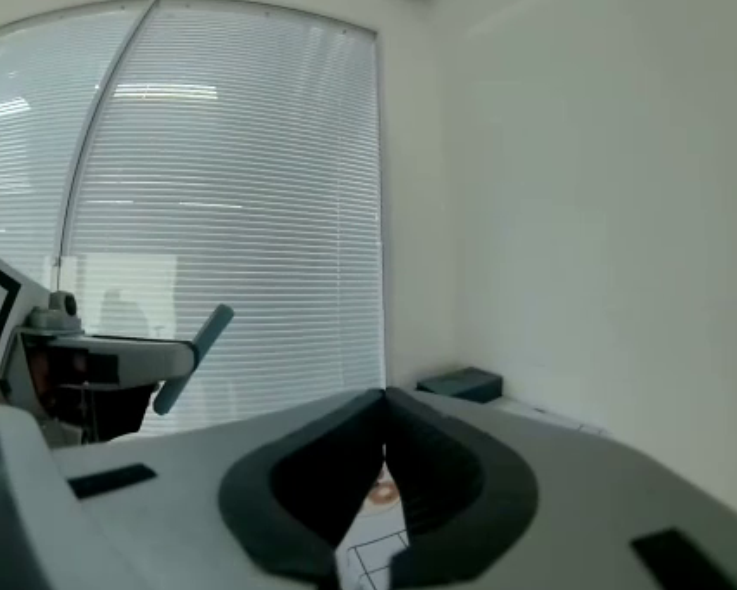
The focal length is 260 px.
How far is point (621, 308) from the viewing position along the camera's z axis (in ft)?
1.416

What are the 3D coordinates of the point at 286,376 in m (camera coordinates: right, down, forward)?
(-0.259, 0.258, 0.806)

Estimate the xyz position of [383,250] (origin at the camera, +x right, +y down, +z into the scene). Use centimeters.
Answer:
(5.1, -15.6, 89.7)

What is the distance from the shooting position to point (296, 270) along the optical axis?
0.818m

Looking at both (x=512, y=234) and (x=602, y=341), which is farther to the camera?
(x=512, y=234)

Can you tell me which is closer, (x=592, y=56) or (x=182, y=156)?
(x=592, y=56)

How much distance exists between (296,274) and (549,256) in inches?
29.30

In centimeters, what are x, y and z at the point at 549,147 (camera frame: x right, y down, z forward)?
(49.4, -39.5, 55.1)

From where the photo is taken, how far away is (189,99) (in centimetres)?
65.0

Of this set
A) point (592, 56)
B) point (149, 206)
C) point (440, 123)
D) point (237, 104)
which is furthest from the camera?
point (440, 123)

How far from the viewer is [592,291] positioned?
498 mm

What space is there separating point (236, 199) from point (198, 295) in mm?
310

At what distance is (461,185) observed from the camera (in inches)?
35.49

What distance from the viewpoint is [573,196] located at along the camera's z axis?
0.516 m

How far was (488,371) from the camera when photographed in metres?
0.824

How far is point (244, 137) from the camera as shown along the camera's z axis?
735 mm

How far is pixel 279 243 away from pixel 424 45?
1.237m

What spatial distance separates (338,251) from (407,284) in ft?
0.884

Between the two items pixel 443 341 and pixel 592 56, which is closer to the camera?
pixel 592 56

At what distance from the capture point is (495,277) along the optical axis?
2.570 feet

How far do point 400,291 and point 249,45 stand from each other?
44.13 inches

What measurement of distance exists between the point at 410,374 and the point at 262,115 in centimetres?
105.7

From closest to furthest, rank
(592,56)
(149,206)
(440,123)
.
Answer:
(592,56)
(149,206)
(440,123)
